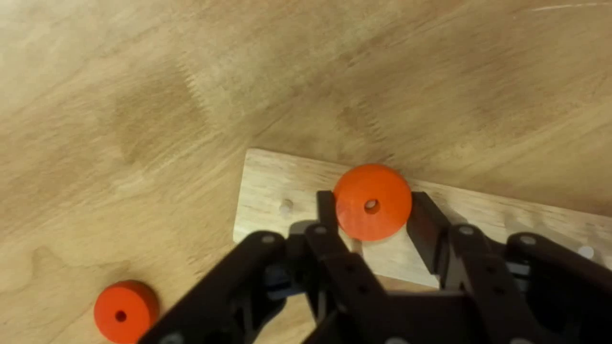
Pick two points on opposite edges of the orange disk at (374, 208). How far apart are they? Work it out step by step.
Physical size ≈ 3.6 cm
Edge pixels: (349, 170), (392, 235)
Size in the image = √((392 - 349)² + (235 - 170)²) = 78 px
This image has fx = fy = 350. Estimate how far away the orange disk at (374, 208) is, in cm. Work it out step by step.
Distance = focal length × physical size / size in the image = 350 × 3.6 / 78 = 16.2 cm
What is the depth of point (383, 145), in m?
0.191
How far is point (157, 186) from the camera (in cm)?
20.7
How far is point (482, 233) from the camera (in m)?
0.125
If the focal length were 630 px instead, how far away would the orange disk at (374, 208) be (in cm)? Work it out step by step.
Distance = focal length × physical size / size in the image = 630 × 3.6 / 78 = 29.1 cm
